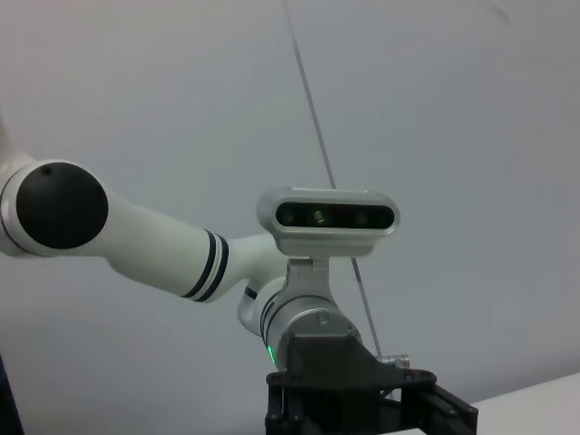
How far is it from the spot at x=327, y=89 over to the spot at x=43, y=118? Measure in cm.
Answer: 32.8
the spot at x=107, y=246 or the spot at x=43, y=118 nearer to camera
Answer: spot at x=107, y=246
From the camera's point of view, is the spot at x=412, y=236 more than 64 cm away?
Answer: Yes
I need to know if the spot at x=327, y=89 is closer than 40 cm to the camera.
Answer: No
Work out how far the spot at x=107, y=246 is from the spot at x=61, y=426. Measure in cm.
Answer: 43.0
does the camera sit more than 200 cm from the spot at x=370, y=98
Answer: No
